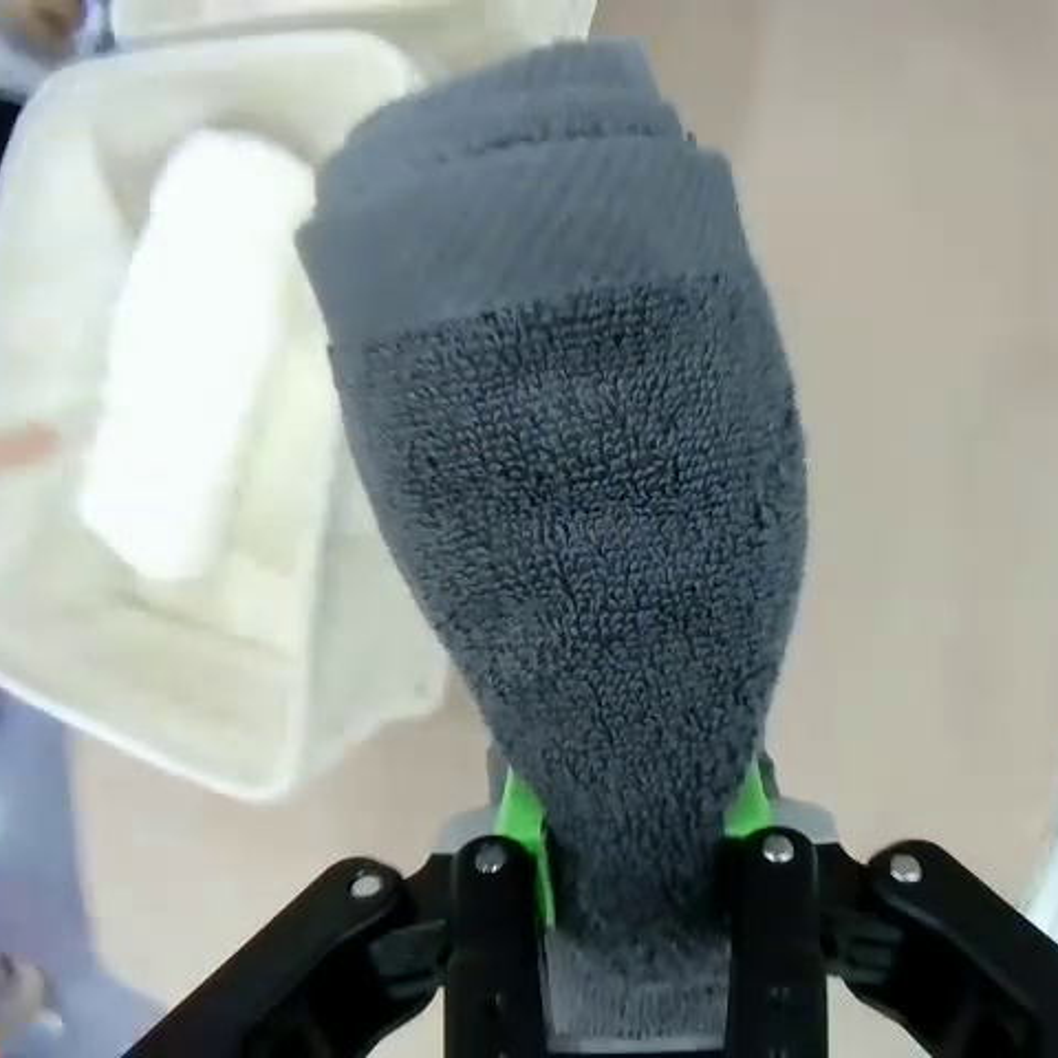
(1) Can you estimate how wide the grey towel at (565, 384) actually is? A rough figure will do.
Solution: 6cm
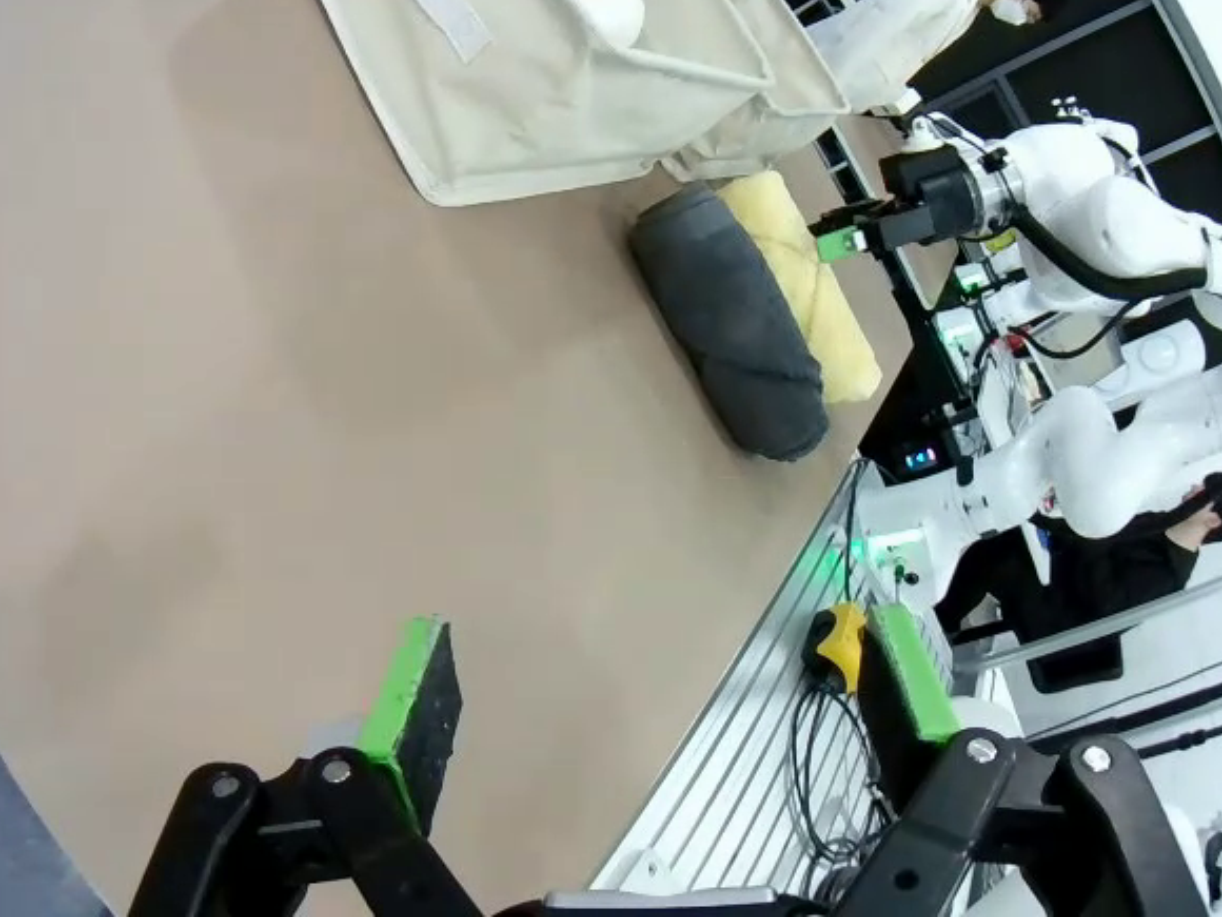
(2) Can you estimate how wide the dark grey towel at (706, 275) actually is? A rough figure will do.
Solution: 8cm
